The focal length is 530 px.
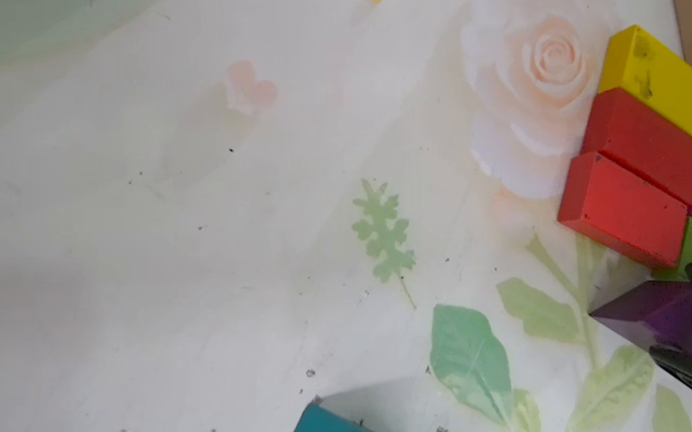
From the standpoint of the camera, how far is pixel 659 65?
23.2 cm

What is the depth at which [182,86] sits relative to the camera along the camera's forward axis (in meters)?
0.179

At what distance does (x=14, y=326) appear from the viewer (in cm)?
16.0

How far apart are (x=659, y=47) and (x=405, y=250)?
153 millimetres

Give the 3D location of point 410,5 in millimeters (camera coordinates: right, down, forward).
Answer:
(26, -76, 208)

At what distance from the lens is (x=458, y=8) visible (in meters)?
0.215

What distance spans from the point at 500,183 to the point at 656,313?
0.267 feet

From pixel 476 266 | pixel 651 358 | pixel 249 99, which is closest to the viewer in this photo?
pixel 249 99

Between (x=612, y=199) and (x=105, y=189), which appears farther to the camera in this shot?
(x=612, y=199)

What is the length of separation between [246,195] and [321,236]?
1.11 inches

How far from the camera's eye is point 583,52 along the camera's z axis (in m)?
0.236

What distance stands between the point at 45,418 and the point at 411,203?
0.426ft

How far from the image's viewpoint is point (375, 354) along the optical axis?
0.630 feet

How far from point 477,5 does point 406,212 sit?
0.088 metres

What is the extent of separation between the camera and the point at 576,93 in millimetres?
233

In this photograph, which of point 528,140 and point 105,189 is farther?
point 528,140

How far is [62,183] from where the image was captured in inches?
6.57

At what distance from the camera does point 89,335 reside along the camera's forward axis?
0.542 feet

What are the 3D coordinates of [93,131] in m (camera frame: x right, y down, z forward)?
(-0.074, -0.023, 0.170)

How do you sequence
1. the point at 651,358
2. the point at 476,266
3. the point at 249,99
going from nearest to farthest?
1. the point at 249,99
2. the point at 476,266
3. the point at 651,358

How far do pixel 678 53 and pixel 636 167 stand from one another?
81 mm

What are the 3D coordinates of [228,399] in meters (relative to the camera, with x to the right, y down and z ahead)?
(-0.037, 0.056, 0.175)

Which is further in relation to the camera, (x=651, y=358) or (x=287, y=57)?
(x=651, y=358)
